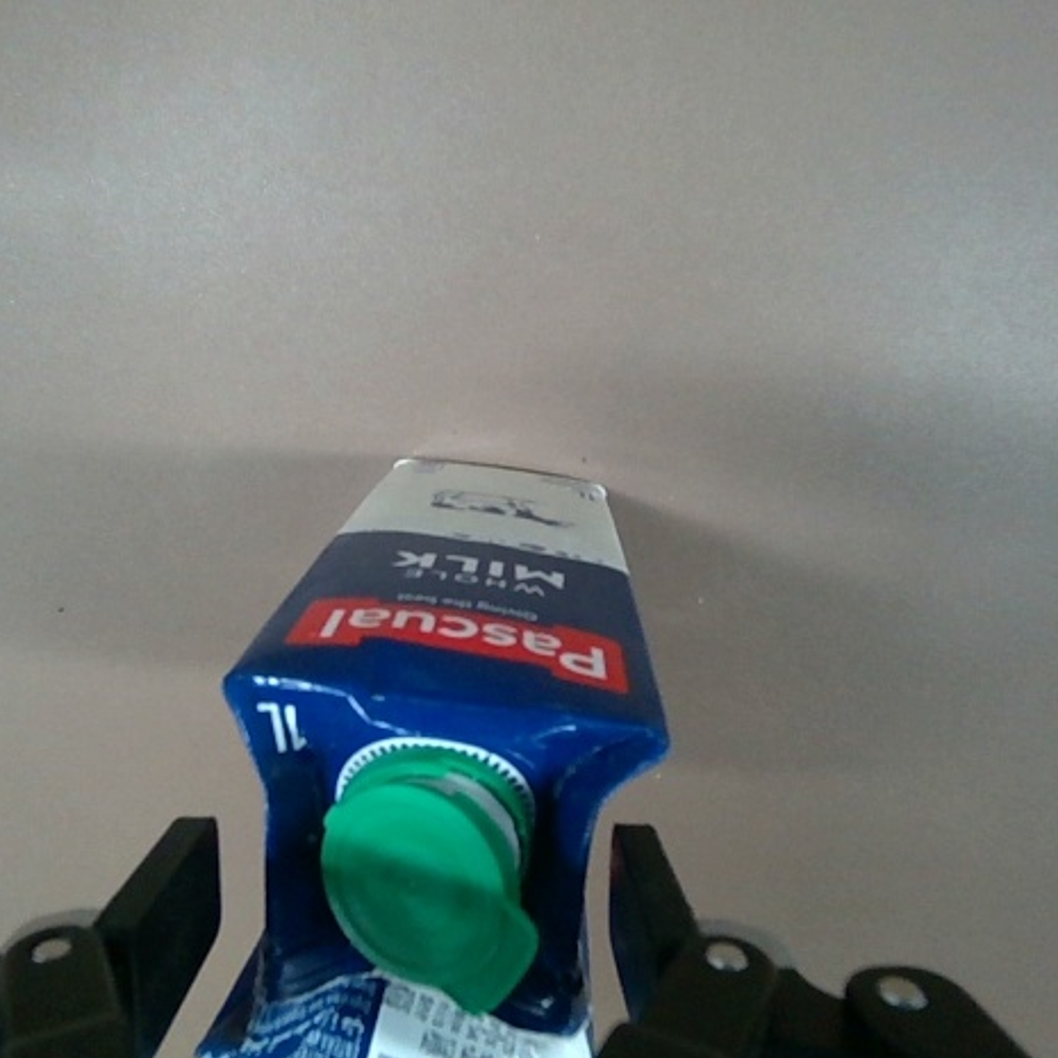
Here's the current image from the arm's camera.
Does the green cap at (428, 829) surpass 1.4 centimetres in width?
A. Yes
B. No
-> A
